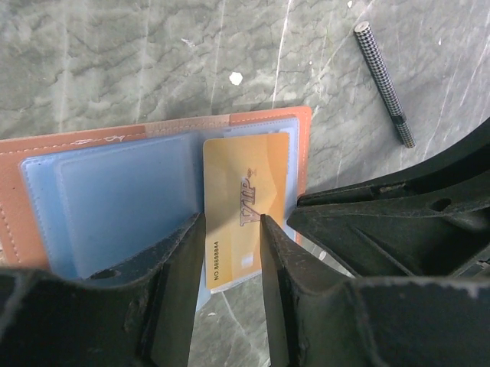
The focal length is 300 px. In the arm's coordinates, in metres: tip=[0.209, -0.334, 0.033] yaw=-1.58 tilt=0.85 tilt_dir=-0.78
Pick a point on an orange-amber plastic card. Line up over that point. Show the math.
Orange-amber plastic card: at (243, 192)
Where the gripper would land: (227, 213)
Offset right in the image ~ 0.010 m
Offset up in the image ~ 0.010 m
Image right, in the arm's axes = (cos(yaw), sin(yaw)) = (cos(-1.58), sin(-1.58)) = (-0.009, -1.000)
Image up, in the arm's axes = (-sin(yaw), cos(yaw)) = (1.000, -0.009)
Move = offset right * image right + offset up * image up = 0.010 * (-0.009, -1.000) + 0.010 * (1.000, -0.009) = (0.010, -0.010) m
New position = tip + move = (0.209, -0.334) + (0.010, -0.010) = (0.219, -0.344) m
Distance to move = sqrt(0.010**2 + (-0.010)**2) = 0.014 m
Lined up before the move (within 0.02 m)? 0.014 < 0.02, so yes
